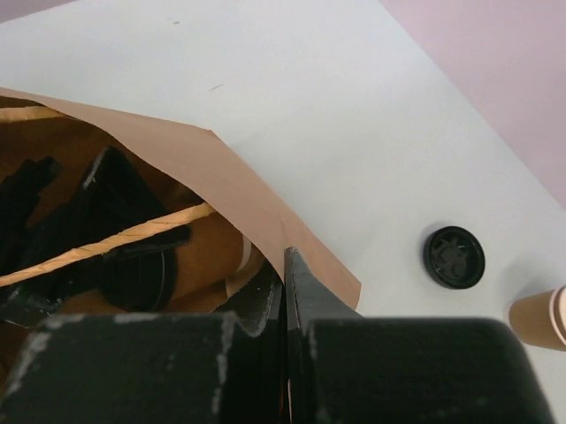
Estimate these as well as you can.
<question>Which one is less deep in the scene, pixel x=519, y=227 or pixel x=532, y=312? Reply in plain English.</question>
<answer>Between pixel x=519, y=227 and pixel x=532, y=312, the one that comes first in depth is pixel x=532, y=312.</answer>
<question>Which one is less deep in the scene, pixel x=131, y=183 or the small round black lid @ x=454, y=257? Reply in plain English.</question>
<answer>Between pixel x=131, y=183 and the small round black lid @ x=454, y=257, the one that comes first in depth is pixel x=131, y=183.</answer>
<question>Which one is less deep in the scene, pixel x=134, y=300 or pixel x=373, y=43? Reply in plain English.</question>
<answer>Between pixel x=134, y=300 and pixel x=373, y=43, the one that comes first in depth is pixel x=134, y=300.</answer>
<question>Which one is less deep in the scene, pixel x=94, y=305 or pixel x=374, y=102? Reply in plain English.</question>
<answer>Between pixel x=94, y=305 and pixel x=374, y=102, the one that comes first in depth is pixel x=94, y=305.</answer>
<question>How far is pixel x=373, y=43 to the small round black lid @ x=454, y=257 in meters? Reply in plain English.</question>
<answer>The direct distance between pixel x=373, y=43 and the small round black lid @ x=454, y=257 works out to 0.404 meters.</answer>
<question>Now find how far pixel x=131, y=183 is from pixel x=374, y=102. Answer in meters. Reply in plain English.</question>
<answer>The distance separating pixel x=374, y=102 and pixel x=131, y=183 is roughly 0.482 meters.</answer>
